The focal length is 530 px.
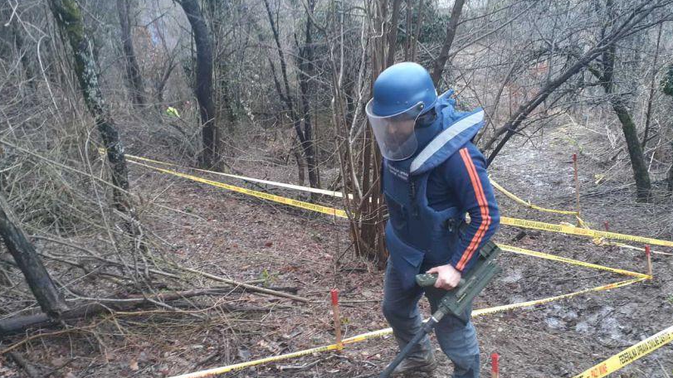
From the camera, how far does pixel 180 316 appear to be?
451cm

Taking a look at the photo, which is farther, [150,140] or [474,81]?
[150,140]

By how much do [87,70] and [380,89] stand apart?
16.0ft

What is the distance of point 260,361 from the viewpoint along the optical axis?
387cm

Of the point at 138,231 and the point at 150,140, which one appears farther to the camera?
the point at 150,140

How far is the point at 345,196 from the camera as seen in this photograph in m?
5.91

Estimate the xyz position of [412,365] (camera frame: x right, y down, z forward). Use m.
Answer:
(0.54, 1.25, 3.66)

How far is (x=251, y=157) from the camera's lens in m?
12.3

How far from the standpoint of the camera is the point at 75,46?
6.39 metres

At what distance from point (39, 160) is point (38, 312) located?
1.46m

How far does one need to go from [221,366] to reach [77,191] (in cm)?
213

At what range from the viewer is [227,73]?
12.9 m

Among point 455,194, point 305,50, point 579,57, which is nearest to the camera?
point 455,194

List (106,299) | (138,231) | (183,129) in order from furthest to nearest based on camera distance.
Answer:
(183,129) > (138,231) > (106,299)

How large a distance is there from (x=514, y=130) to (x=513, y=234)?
2447 mm

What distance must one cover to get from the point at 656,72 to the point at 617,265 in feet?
16.0

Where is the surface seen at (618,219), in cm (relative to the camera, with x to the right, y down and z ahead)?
(497, 53, 902)

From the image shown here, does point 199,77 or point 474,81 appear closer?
point 474,81

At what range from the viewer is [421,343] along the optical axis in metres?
3.61

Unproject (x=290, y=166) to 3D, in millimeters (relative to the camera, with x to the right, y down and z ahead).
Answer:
(-964, -483, 11388)

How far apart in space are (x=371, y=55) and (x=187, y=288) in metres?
2.92

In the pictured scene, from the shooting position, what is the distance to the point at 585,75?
9.53m

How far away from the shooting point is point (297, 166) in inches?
435
